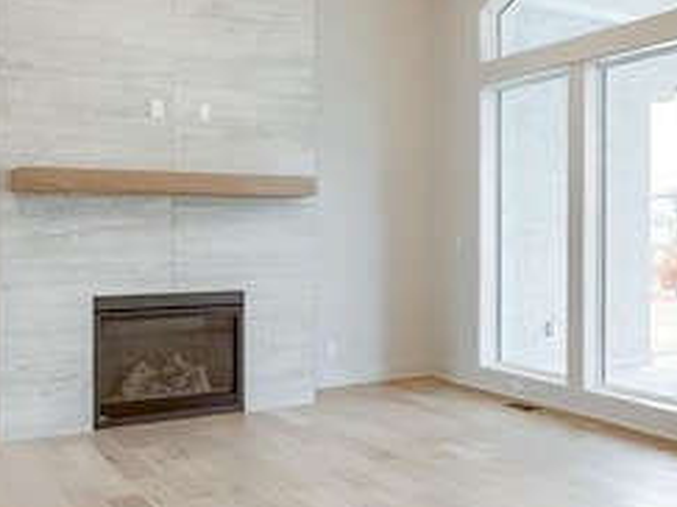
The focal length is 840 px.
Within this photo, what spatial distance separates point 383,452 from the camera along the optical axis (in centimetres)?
487

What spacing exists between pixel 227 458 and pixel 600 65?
358cm

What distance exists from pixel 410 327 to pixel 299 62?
2468mm

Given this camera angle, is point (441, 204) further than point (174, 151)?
Yes

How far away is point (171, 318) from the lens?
597 centimetres

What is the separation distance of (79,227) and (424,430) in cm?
259

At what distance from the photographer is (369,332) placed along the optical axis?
7.14 metres

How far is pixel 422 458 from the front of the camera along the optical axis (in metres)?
4.72

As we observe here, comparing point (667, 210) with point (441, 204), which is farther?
point (441, 204)

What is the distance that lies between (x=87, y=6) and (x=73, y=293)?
1851 millimetres

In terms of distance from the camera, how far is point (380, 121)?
281 inches

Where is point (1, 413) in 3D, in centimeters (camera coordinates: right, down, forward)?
(-203, 98, 544)

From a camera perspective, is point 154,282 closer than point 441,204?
Yes

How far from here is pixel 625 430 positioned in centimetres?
524

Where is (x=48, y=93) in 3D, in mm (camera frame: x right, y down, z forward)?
(-1790, -1011, 5542)

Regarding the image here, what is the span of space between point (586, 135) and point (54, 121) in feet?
11.6

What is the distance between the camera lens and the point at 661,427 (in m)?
5.00

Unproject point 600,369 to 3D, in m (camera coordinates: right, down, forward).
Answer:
(1.86, 0.82, 5.78)

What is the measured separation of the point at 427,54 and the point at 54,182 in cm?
346

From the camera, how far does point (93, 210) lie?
5.72m

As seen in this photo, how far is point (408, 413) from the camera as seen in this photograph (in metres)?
5.87
